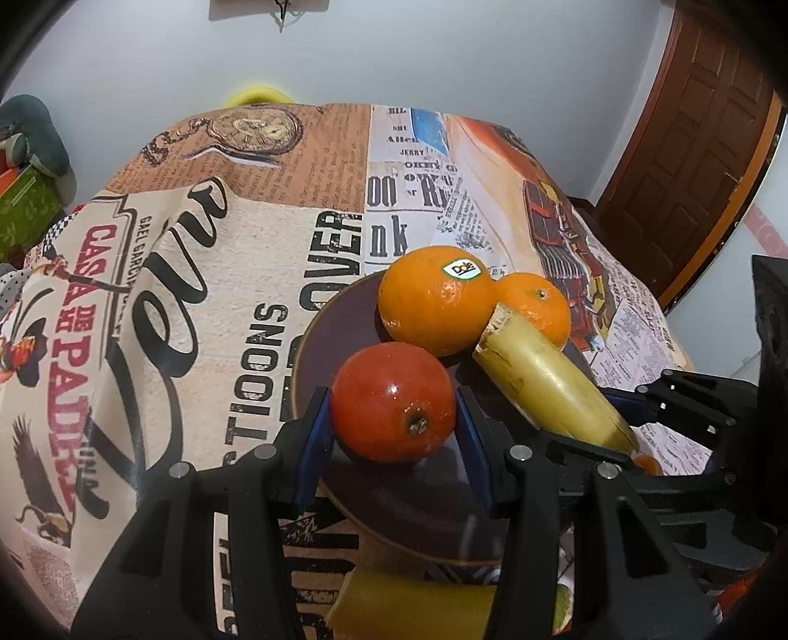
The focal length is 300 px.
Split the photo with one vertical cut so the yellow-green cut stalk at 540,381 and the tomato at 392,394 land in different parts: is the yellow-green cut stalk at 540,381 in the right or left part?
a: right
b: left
a

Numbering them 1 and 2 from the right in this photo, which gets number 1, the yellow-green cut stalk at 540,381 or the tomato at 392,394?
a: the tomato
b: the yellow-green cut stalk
b

